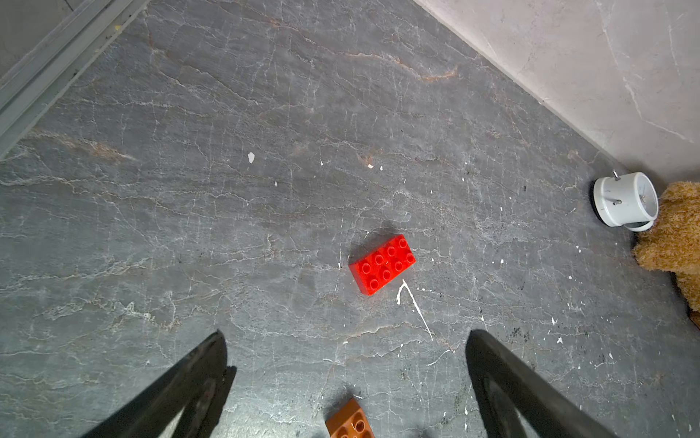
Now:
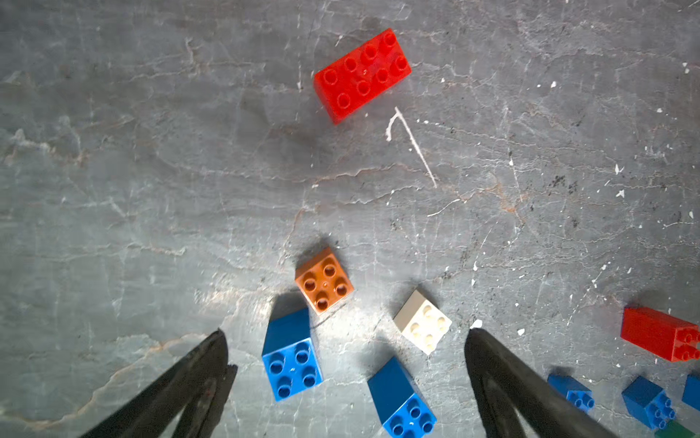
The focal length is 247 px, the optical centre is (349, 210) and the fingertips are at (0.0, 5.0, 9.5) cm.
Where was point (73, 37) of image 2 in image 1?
[192, 234]
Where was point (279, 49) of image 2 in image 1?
[328, 240]
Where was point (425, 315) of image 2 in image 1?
out of view
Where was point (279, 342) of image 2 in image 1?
out of view
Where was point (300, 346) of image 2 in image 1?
out of view
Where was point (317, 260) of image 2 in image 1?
[346, 413]
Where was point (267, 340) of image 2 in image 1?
out of view
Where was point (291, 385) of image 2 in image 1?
out of view
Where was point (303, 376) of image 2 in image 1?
out of view
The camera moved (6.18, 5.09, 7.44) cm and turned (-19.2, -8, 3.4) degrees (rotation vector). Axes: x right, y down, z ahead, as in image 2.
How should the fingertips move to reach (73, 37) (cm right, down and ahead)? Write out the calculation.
In image 1: (192, 234)
Lens distortion: small
Corrected for the turn = (192, 234) rotated by (19.2, 8, -3.4) degrees = (234, 159)
Shift in x = 234 − 73 = 161 px
Pixels from centre = 234 − 349 = -115 px
Depth = (focal length × move right − pixels from centre × move ahead) / shift = (247 × 6.18 − (-115) × 7.44) / 161 = (1526.46 − (-855.6)) / 161 = 2382.06 / 161 = 14.8 cm
Right of the camera ≈ -16.7 cm
Down from the camera ≈ -9.8 cm
From the fingertips = (right, down, depth) − fingertips = (-16.7, -9.8, 14.8) − (0.0, 5.0, 9.5) = (-16.7, -14.8, 5.3) cm
Would closing now pinch that exact spot? no
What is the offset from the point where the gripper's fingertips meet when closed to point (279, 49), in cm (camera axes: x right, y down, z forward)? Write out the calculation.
In image 1: (328, 240)
Lens distortion: small, but non-square pixels can throw off triangulation
Estimated depth ≈ 17.3 cm
Right of the camera ≈ -4.9 cm
Down from the camera ≈ -10.6 cm
From the fingertips = (right, down, depth) − fingertips = (-4.9, -10.6, 17.3) − (0.0, 5.0, 9.5) = (-4.9, -15.6, 7.8) cm
Would closing now pinch that exact spot? no
